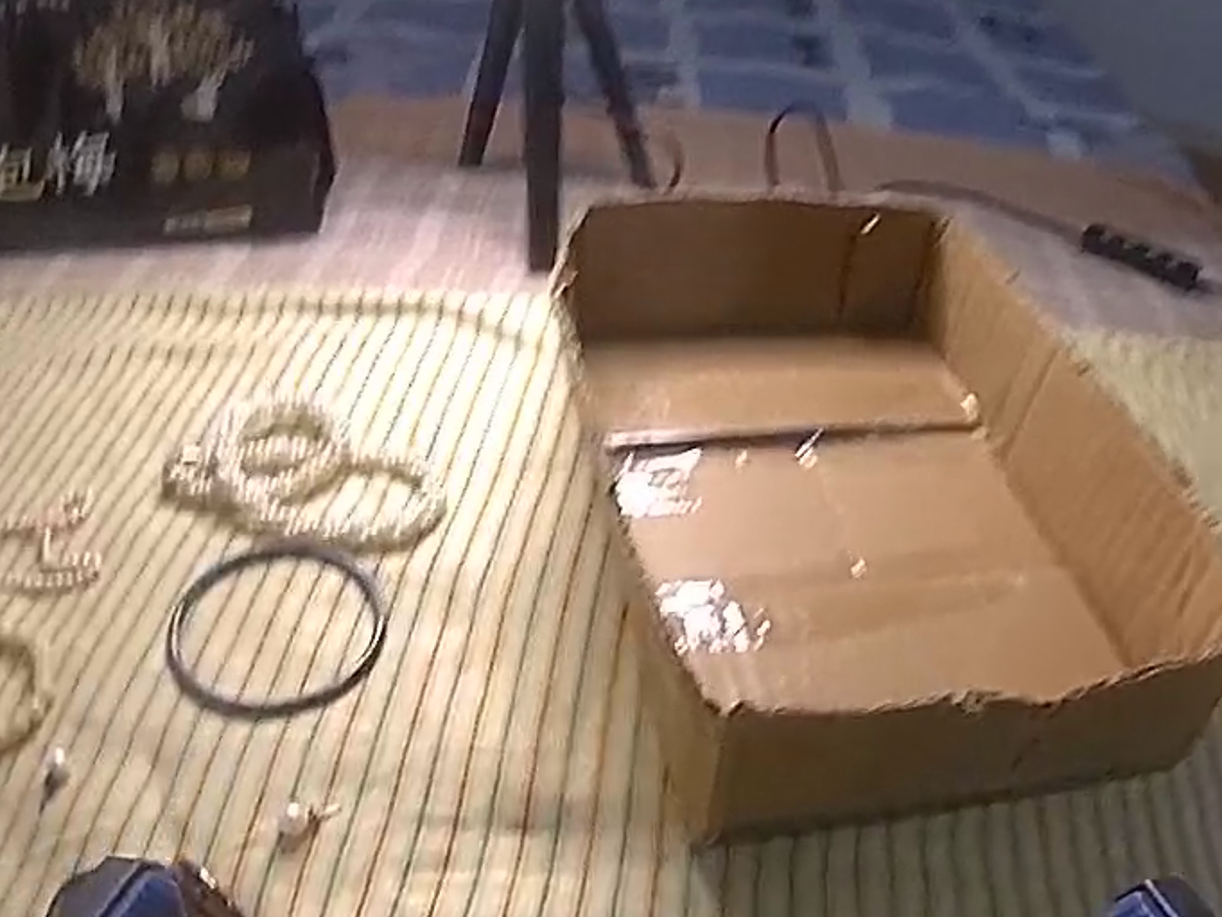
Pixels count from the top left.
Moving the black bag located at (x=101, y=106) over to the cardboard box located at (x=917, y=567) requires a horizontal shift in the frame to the right.
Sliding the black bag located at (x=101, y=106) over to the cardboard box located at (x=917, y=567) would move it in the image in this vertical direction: down.
